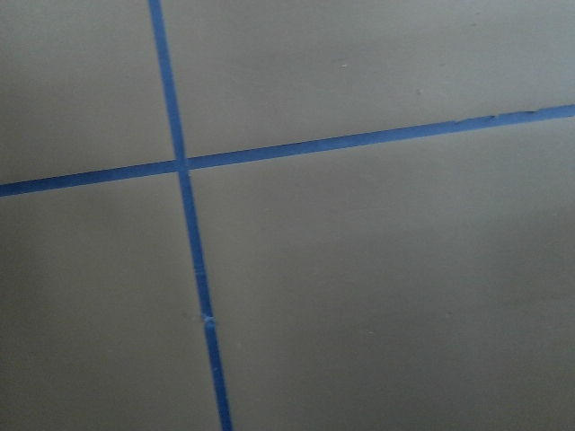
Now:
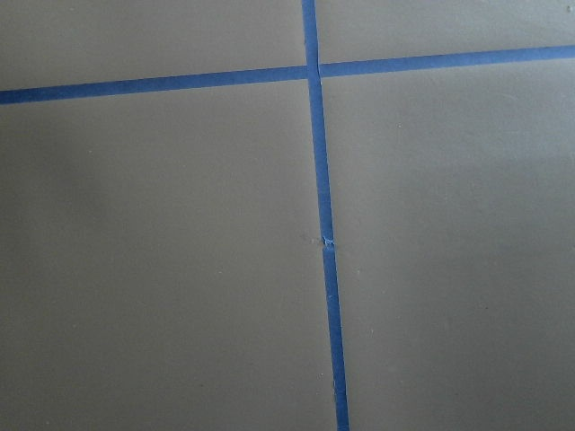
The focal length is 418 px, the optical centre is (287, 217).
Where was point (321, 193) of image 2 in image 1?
[197, 274]
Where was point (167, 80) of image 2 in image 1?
[50, 181]
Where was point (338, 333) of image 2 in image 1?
[223, 403]
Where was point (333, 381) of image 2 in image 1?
out of view
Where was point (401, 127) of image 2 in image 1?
[267, 211]
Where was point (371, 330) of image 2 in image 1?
[254, 400]
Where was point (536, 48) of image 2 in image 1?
[391, 130]
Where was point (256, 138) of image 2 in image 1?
[134, 228]
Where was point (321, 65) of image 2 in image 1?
[188, 158]
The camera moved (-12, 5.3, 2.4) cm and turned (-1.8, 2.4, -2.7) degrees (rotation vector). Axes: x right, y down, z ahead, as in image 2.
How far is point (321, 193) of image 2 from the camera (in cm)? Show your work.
In image 1: (197, 274)
Lens distortion: small
With the camera's turn undone = (197, 274) rotated by (1.8, -2.4, 2.7) degrees = (177, 256)
Parallax in x = 177 - 321 = -144 px
Pixels from centre = 177 - 287 = -110 px
Depth = (focal length × move right - pixels from centre × move ahead) / parallax = (418 × (-12) - (-110) × 2.4) / (-144) = (-5016 - (-264)) / (-144) = -4752 / (-144) = 33.0 cm
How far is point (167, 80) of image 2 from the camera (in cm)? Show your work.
In image 1: (50, 181)
Lens distortion: small
With the camera's turn undone = (50, 181) rotated by (1.8, -2.4, 2.7) degrees = (28, 155)
Parallax in x = 28 - 167 = -139 px
Pixels from centre = 28 - 287 = -259 px
Depth = (focal length × move right - pixels from centre × move ahead) / parallax = (418 × (-12) - (-259) × 2.4) / (-139) = (-5016 - (-621.6)) / (-139) = -4394.4 / (-139) = 31.6 cm
